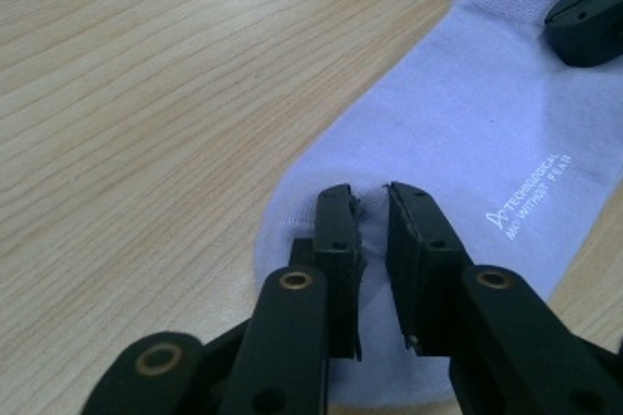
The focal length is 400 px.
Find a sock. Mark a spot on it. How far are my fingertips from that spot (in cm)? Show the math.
Where the fingertips would meet: pixel (362, 222), depth ≈ 11.4 cm
Sock: pixel (516, 132), depth ≈ 12.7 cm
Ahead = object depth - fingertip depth = 12.7 - 11.4 = 1.3 cm
Right of the fingertips ≈ 5.1 cm
Down from the fingertips ≈ -2.8 cm
Distance = sqrt(ahead^2 + right^2 + down^2) = sqrt(1.3^2 + 5.1^2 + (-2.8)^2) = 6.0 cm
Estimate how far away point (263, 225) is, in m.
0.113
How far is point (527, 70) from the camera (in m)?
0.142
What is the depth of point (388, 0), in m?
0.167
